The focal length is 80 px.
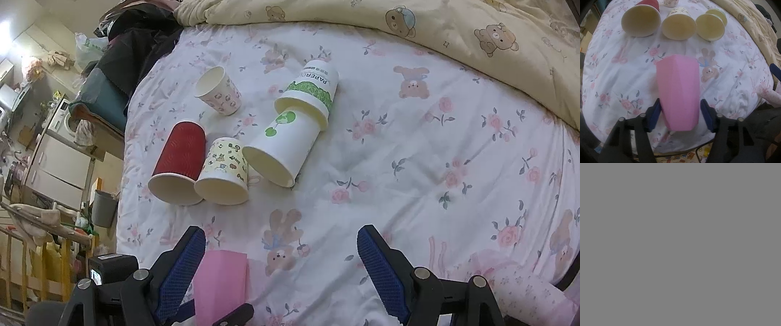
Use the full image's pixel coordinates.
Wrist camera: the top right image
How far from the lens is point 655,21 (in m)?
0.115

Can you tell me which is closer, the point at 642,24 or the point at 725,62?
the point at 642,24

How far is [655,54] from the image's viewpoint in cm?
14.8

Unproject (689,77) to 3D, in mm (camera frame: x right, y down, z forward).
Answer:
(10, -4, 92)

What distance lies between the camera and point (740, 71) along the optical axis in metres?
0.168

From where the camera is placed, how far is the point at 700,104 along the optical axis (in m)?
0.110

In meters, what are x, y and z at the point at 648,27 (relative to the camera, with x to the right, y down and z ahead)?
(-0.071, -0.113, 0.128)

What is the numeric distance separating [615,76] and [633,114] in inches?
3.45

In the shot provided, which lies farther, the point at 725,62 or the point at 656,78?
the point at 725,62

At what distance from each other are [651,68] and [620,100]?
9.3 centimetres

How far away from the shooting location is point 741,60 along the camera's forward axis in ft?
0.593

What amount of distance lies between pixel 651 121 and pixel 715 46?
8.14 inches

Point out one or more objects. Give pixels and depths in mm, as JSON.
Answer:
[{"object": "pink faceted cup", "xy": [679, 90], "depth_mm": 87}]

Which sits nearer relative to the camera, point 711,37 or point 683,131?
point 683,131

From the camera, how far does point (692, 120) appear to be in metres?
0.088

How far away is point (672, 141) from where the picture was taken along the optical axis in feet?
0.377

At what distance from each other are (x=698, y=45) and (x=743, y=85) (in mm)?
164

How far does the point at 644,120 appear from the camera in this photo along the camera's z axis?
0.068m
